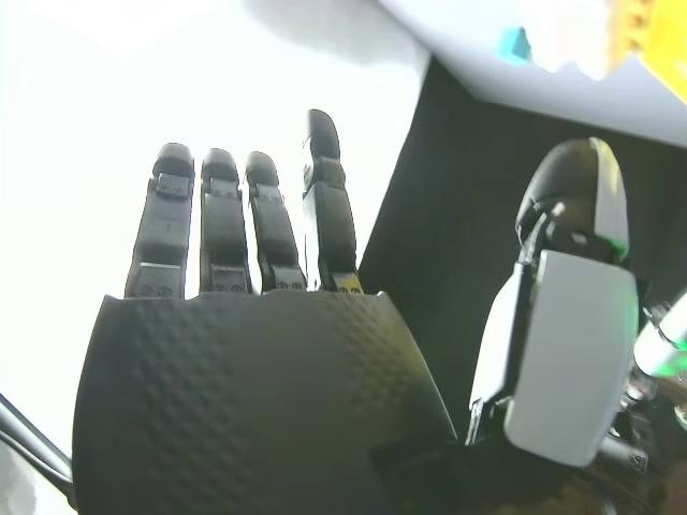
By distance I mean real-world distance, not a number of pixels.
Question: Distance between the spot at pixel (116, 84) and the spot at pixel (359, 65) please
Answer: approximately 12.2 in

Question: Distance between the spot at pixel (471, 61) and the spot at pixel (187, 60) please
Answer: approximately 17.5 in

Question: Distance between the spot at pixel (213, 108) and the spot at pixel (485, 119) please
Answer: approximately 24.2 in

